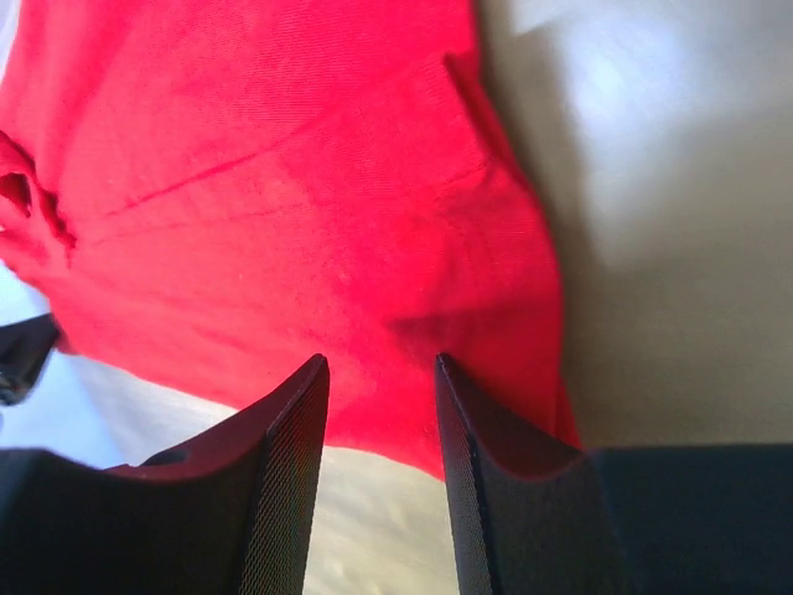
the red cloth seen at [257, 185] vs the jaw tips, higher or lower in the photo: Higher.
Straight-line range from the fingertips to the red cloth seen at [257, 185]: 7.8 cm.
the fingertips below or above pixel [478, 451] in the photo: Above.
